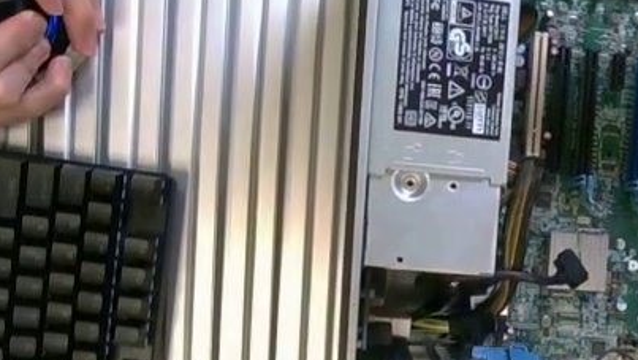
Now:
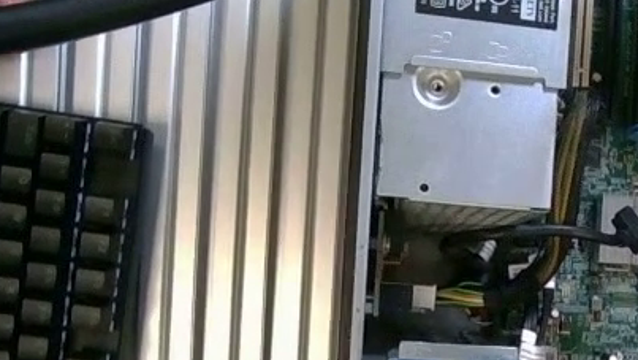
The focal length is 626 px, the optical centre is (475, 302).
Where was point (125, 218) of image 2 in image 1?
[156, 252]
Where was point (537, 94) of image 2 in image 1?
[485, 188]
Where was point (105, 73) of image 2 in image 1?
[135, 133]
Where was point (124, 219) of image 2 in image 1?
[155, 254]
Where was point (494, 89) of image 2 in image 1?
[453, 185]
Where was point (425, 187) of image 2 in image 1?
[400, 259]
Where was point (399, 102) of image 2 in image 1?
[381, 196]
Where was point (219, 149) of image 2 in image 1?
[231, 192]
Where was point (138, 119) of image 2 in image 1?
[163, 170]
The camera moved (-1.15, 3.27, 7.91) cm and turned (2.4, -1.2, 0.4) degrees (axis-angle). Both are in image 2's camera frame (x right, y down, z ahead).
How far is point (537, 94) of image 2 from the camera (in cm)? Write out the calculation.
In image 1: (485, 188)
Lens distortion: small
Corrected for the turn = (485, 188) rotated by (-2.4, 1.2, -0.4) degrees = (497, 215)
Disparity in y = 215 - 94 = 121 px
Pixels from centre = 215 - 302 = -87 px
Depth = (focal length * move down - pixels from centre * move ahead) / disparity = (626 * 3.27 - (-87) * 7.91) / 121 = (2047.02 - (-688.17)) / 121 = 2735.19 / 121 = 22.6 cm
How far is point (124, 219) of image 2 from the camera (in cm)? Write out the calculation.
In image 1: (155, 254)
Lens distortion: small
Corrected for the turn = (155, 254) rotated by (-2.4, 1.2, -0.4) degrees = (172, 283)
Disparity in y = 283 - 219 = 64 px
Pixels from centre = 283 - 302 = -19 px
Depth = (focal length * move down - pixels from centre * move ahead) / disparity = (626 * 3.27 - (-19) * 7.91) / 64 = (2047.02 - (-150.29)) / 64 = 2197.31 / 64 = 34.3 cm
